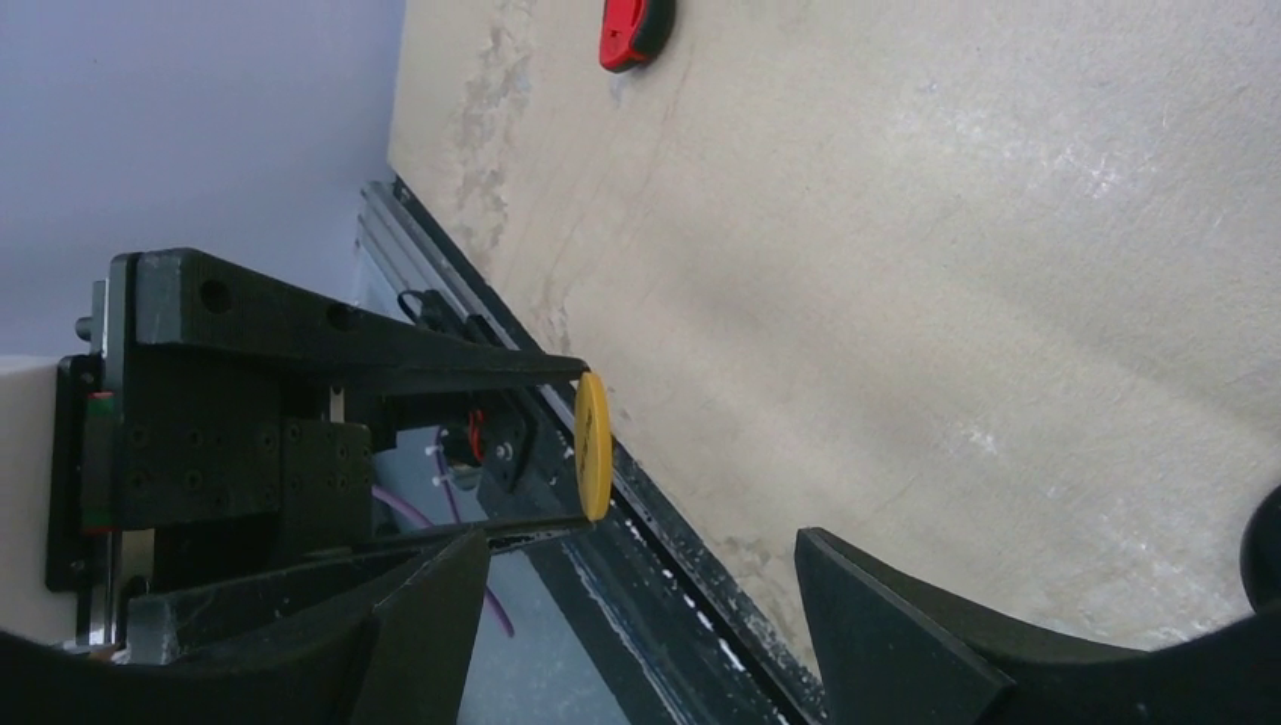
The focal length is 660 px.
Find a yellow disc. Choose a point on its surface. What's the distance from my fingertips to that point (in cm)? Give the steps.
Where the fingertips would meet: pixel (641, 532), depth ≈ 14.6 cm
Yellow disc: pixel (594, 441), depth ≈ 20.2 cm
Ahead = object depth - fingertip depth = 20.2 - 14.6 = 5.6 cm
Right of the fingertips ≈ -1.5 cm
Down from the fingertips ≈ -1.4 cm
Straight-line distance = √(ahead² + right² + down²) = √(5.6² + (-1.5)² + (-1.4)²) = 6.0 cm
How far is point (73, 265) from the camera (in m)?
0.584
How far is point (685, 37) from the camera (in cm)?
32.6
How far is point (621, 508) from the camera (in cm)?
40.8
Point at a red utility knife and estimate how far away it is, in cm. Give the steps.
Pixel: (642, 41)
Edge pixels: (601, 36), (668, 36)
Size in the image = 668 - 601 = 67 px
Physical size ≈ 3.5 cm
Depth = focal length × physical size / size in the image = 660 × 3.5 / 67 = 34.5 cm
